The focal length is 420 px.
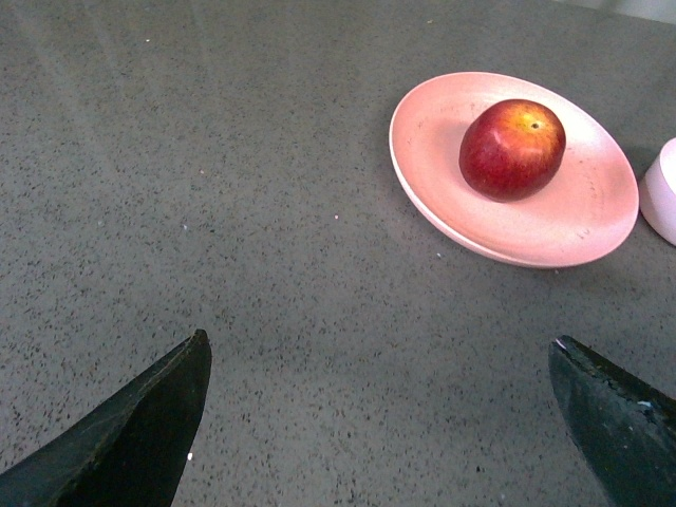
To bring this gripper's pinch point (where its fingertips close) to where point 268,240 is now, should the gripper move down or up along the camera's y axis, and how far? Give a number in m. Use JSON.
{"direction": "up", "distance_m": 0.036}

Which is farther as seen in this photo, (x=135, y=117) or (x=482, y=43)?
(x=482, y=43)

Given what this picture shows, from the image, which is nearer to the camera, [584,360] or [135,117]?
[584,360]

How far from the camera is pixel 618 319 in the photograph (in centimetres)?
31.8

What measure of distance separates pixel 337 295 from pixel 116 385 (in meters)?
0.151

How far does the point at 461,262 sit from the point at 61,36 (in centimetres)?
44.3

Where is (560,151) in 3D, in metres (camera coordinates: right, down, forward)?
(0.168, -0.081, 0.315)

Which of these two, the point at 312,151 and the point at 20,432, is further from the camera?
the point at 312,151

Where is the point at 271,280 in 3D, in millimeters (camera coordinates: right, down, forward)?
(-47, 15, 302)

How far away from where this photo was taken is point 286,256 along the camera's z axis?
0.314 m

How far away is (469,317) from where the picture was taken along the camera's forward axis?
0.304 metres

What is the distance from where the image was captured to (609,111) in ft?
1.500

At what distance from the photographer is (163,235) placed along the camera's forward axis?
1.022ft

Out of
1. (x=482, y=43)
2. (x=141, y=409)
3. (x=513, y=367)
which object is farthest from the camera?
(x=482, y=43)

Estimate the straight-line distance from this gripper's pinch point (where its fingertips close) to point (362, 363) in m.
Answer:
0.181

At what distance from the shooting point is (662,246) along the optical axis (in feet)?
1.191

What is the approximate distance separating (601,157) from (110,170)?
435 mm

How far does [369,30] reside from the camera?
0.481m

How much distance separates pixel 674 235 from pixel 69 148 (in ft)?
1.691

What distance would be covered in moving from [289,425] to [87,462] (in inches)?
7.95

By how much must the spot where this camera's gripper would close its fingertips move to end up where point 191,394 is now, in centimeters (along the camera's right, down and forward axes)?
(-4.0, 0.8, -1.2)

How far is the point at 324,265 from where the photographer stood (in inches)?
12.36

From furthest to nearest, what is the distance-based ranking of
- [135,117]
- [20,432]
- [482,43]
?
1. [482,43]
2. [135,117]
3. [20,432]

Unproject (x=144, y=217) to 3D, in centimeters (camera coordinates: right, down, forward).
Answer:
(-14.6, -3.2, 31.8)

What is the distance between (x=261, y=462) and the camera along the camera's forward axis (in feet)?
0.784

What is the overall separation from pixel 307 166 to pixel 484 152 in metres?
0.144

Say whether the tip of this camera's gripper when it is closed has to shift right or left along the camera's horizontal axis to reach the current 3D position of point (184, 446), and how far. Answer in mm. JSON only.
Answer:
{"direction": "left", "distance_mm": 41}
